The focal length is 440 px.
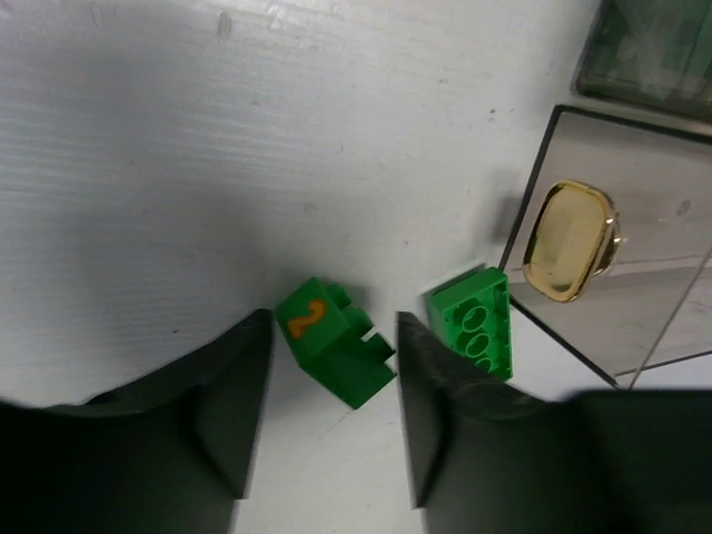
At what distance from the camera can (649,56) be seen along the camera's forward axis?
0.128m

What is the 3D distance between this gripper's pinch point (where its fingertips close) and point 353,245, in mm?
27

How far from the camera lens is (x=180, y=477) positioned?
0.070 metres

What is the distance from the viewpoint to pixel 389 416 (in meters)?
0.208

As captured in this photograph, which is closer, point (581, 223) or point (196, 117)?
point (196, 117)

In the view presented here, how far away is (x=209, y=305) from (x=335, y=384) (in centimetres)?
4.8

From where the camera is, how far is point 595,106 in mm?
154

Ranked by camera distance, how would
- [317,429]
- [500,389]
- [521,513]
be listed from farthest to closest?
[317,429], [500,389], [521,513]

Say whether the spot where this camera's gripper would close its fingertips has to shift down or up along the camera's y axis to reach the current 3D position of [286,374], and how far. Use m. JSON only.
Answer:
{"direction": "down", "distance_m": 0.023}

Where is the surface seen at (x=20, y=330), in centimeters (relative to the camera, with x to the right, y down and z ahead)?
(-9.3, 1.7, 12.2)

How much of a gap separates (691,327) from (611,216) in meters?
0.183

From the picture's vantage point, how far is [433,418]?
79mm

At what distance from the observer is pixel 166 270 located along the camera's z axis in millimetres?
131

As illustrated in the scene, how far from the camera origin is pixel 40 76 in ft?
0.320

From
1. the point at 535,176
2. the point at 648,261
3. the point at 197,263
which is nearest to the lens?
the point at 197,263

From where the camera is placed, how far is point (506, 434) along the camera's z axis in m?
0.045

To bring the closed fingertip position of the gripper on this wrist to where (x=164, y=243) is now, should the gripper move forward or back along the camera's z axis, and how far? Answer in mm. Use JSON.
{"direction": "back", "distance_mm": 23}

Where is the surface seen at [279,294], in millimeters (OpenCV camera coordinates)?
(-23, 8, 151)

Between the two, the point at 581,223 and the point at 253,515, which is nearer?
the point at 581,223

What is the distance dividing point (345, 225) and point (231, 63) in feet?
0.196

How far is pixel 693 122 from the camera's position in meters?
0.117

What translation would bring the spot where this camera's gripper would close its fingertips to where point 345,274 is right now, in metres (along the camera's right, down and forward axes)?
(0.005, -0.016, 0.008)

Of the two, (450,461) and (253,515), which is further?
(253,515)

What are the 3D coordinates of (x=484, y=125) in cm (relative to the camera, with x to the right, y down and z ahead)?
(4.7, -5.0, 15.0)

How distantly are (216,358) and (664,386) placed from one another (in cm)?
35.0

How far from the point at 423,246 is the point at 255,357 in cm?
7.7

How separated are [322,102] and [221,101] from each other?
0.092ft
